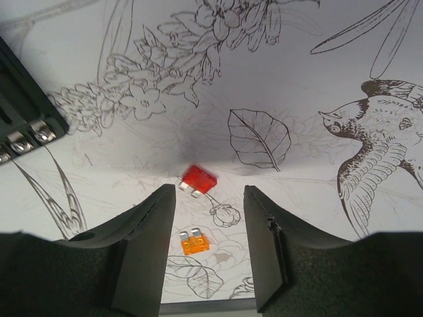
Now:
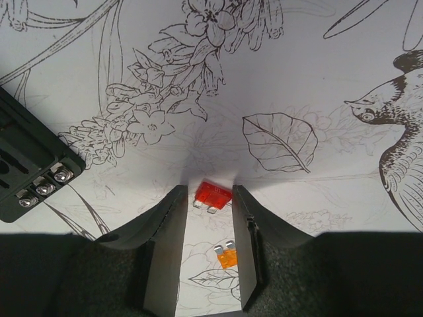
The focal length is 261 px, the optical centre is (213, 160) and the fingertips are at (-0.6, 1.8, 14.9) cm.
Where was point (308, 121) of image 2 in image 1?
[286, 123]
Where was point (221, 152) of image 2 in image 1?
[204, 139]
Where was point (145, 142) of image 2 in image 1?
[134, 117]
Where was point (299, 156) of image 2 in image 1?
[272, 155]
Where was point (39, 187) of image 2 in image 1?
[16, 143]
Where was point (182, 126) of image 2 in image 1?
[173, 108]
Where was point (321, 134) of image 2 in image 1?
[295, 137]
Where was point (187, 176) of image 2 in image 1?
[168, 156]
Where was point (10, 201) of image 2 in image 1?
out of view
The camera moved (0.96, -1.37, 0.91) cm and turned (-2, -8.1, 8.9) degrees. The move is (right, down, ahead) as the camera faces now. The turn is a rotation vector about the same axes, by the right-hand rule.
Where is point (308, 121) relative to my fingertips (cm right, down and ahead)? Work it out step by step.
Match in image 1: (286, 123)
Lens distortion: small
Without the rotation = (286, 123) rotated by (2, 8.1, -8.9) degrees = (320, 97)
Disparity in y = 97 − 121 = -24 px
Pixels from centre = 97 − 160 = -63 px
Depth = (focal length × move down − pixels from centre × move ahead) / disparity = (261 × (-1.37) − (-63) × 0.91) / (-24) = (-357.57 − (-57.33)) / (-24) = -300.24 / (-24) = 12.5 cm
Right of the camera = (x − centre x) × depth / focal length = (308 − 213) × 12.5 / 261 = 4.5 cm
Down from the camera = (y − centre y) × depth / focal length = (121 − 160) × 12.5 / 261 = -1.9 cm
Offset = (right, down, depth) − fingertips = (4.5, -1.9, 12.5) − (-0.6, 1.8, 14.9) = (5.1, -3.7, -2.4) cm
Would closing now pinch that exact spot? no
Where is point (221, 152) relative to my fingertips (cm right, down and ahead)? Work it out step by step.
Match in image 1: (204, 139)
Lens distortion: small
Without the rotation = (204, 139) rotated by (2, 8.1, -8.9) degrees = (237, 128)
Disparity in y = 128 − 152 = -24 px
Pixels from centre = 128 − 160 = -32 px
Depth = (focal length × move down − pixels from centre × move ahead) / disparity = (261 × (-1.37) − (-32) × 0.91) / (-24) = (-357.57 − (-29.12)) / (-24) = -328.45 / (-24) = 13.7 cm
Right of the camera = (x − centre x) × depth / focal length = (221 − 213) × 13.7 / 261 = 0.4 cm
Down from the camera = (y − centre y) × depth / focal length = (152 − 160) × 13.7 / 261 = -0.4 cm
Offset = (right, down, depth) − fingertips = (0.4, -0.4, 13.7) − (-0.6, 1.8, 14.9) = (1.0, -2.2, -1.2) cm
Would closing now pinch that exact spot? no
